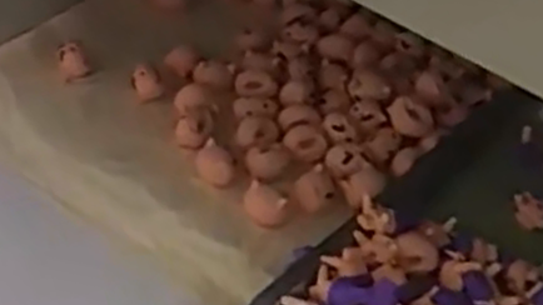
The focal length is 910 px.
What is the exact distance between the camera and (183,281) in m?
0.538

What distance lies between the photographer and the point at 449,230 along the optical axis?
577 millimetres

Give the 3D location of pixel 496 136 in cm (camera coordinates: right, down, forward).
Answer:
(15.1, -1.1, 64.8)

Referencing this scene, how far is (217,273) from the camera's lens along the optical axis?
1.778 feet

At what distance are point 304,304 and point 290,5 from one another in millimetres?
303

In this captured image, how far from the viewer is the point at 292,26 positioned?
2.321 feet

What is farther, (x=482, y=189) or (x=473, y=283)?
(x=482, y=189)

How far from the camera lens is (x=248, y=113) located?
630mm

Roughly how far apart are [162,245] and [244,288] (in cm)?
6.1

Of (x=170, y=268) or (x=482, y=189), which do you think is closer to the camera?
(x=170, y=268)

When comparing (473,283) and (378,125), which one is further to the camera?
(378,125)

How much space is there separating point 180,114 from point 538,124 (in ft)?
0.820

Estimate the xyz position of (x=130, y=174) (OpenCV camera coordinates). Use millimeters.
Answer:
(-93, 15, 601)

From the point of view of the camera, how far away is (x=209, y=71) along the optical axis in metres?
0.653

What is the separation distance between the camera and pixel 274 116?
2.078 ft

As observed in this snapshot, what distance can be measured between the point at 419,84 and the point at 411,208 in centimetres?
11.1

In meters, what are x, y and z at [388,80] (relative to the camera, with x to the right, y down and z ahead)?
(0.083, -0.052, 0.666)

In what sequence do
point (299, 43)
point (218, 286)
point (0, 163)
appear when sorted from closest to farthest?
point (218, 286)
point (0, 163)
point (299, 43)

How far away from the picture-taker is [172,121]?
0.624 metres

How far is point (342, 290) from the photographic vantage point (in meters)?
0.516

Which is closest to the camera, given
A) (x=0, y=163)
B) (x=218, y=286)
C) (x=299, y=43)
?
(x=218, y=286)

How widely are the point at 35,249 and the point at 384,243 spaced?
20.8 cm

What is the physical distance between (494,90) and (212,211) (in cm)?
23.8
